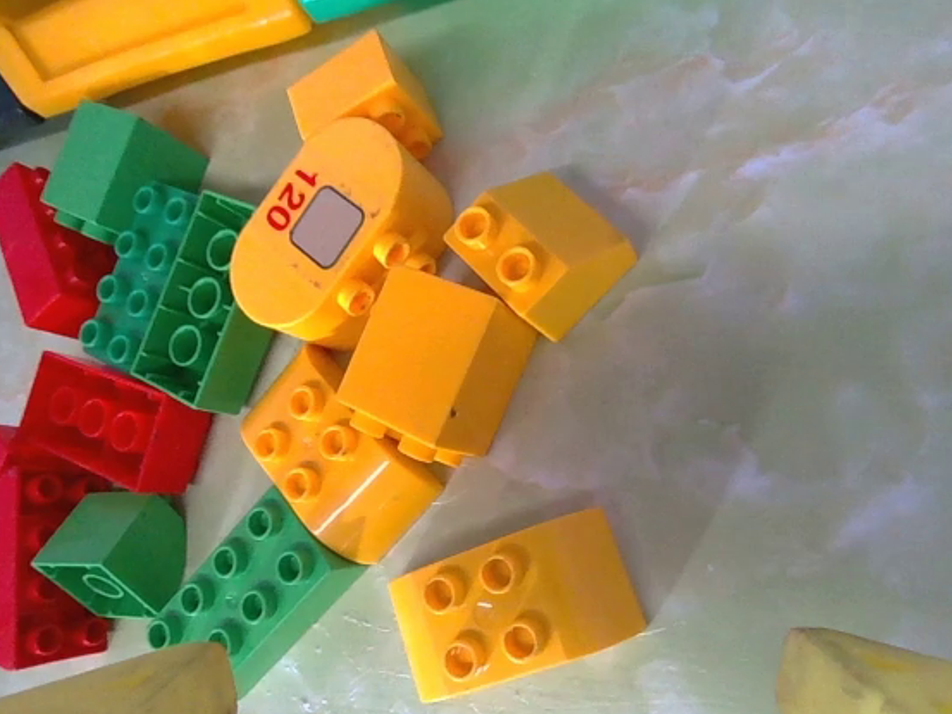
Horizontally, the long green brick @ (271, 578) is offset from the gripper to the left.
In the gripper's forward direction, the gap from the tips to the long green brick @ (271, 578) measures 7.9 centimetres.
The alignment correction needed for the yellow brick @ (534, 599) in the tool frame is 0.8 centimetres right and 3.4 centimetres down.
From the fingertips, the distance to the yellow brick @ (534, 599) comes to 6.4 centimetres.
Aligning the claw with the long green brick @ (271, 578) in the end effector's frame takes 6.3 centimetres left and 4.9 centimetres down.
